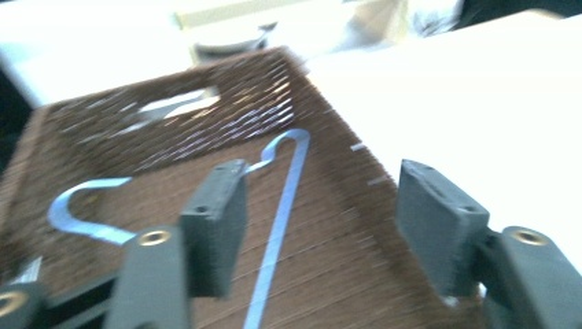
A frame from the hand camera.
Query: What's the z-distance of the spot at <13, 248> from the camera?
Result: about 21.1 cm
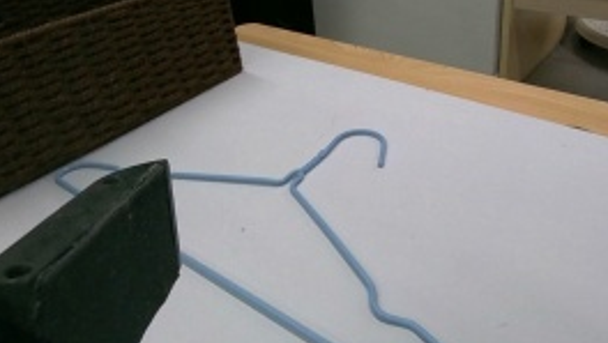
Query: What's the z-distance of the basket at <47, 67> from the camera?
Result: about 45.3 cm
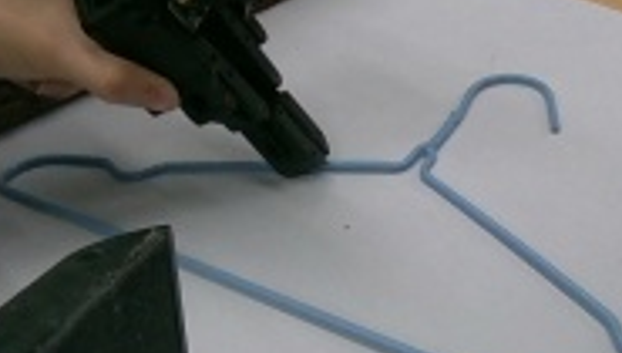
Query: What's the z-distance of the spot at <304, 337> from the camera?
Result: about 29.7 cm
